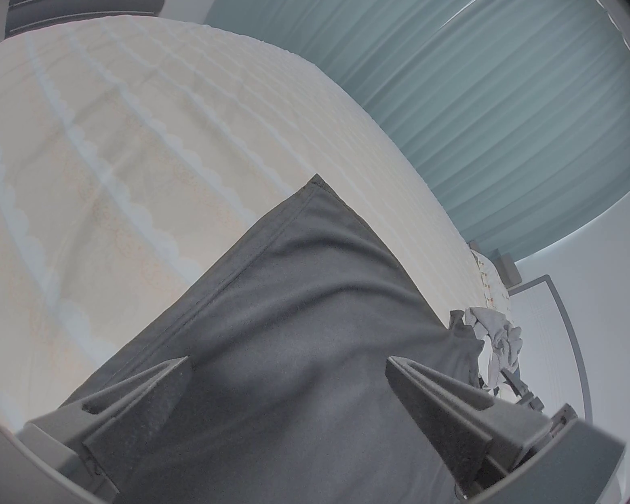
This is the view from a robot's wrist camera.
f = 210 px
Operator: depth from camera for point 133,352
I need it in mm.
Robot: About 83 millimetres.
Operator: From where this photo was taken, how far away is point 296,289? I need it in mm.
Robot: About 176 millimetres.
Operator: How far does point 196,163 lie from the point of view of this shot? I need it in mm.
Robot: About 172 millimetres.
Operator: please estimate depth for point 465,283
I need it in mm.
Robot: About 710 millimetres.
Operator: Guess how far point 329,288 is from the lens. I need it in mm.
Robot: About 202 millimetres.
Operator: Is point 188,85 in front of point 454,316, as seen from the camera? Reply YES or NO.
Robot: YES.
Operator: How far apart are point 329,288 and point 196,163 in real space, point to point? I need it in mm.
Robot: About 177 millimetres.
